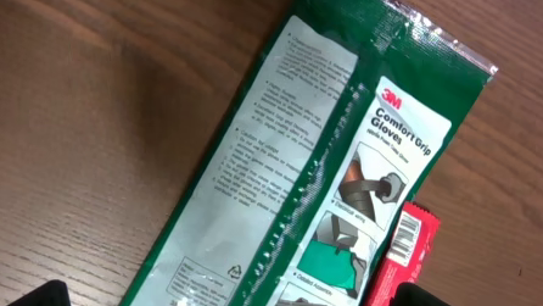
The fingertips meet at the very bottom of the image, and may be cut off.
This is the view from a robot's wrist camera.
Q1. How should I move, left or right, to get my gripper in line with the red packet at column 420, row 223? Use a full sentence.
A1. In the photo, the red packet at column 420, row 223 is found to the right of the gripper.

Q2. What move in the plane at right angles to the fingers makes the tool tip face the green glove package at column 363, row 83 head-on? Use a full sentence.
A2. The in-plane displacement between the gripper axis and the green glove package at column 363, row 83 amounts to 3.3 inches to the right and 0.4 inches up.

Q3. if the hand moves 10 inches straight ahead, does it still fall short of the green glove package at column 363, row 83
A3. No

Q4. Forward gap along the gripper's axis between gripper tips and the red packet at column 420, row 223? Use a full sentence.
A4. Moving straight along its axis, the tool tip reaches the level of the red packet at column 420, row 223 after 5.8 inches.

